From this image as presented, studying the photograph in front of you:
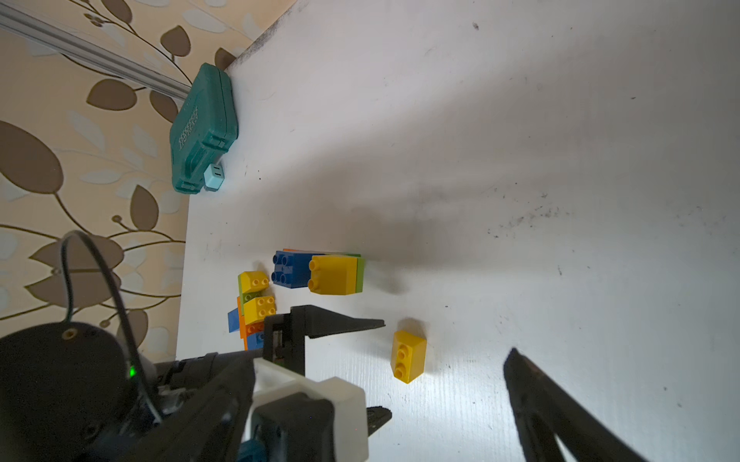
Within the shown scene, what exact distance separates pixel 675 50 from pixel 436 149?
17.3 cm

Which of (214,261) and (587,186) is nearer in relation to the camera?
(587,186)

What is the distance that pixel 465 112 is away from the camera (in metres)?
0.26

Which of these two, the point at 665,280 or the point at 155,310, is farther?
the point at 155,310

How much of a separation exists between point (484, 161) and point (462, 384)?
7.53 inches

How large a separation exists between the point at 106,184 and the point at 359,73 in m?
0.72

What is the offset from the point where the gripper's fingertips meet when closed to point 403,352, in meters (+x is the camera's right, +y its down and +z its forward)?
(0.027, 0.058, 0.147)

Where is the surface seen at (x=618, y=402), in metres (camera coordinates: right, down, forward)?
(0.164, 0.110, 0.175)

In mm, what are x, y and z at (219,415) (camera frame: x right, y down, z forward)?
(-48, 54, 79)

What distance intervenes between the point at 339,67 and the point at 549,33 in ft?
0.85

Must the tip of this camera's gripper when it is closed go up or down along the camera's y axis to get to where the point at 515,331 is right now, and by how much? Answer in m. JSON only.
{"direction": "down", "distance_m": 0.029}

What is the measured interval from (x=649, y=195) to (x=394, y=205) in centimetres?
20.3

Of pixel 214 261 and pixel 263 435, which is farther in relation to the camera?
pixel 214 261

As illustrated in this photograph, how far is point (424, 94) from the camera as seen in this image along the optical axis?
0.29 metres

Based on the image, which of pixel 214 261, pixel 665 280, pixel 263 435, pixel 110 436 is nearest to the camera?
pixel 263 435

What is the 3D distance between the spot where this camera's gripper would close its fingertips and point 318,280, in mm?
150

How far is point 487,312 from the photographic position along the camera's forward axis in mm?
228

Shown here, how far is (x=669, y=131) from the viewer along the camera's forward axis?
0.566ft

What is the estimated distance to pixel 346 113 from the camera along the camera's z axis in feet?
1.17

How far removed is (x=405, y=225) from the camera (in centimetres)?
28.5

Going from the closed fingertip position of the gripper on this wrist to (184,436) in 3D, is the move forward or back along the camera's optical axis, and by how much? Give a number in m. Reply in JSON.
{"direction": "back", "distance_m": 0.029}

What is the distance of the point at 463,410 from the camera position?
23.2 cm

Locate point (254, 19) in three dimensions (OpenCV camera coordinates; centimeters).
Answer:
(-26.3, -42.9, 57.0)

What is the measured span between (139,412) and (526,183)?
1.033 ft

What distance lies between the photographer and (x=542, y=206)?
0.21m

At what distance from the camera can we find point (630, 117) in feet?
0.61

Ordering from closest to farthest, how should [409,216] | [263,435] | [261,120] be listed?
[263,435] < [409,216] < [261,120]
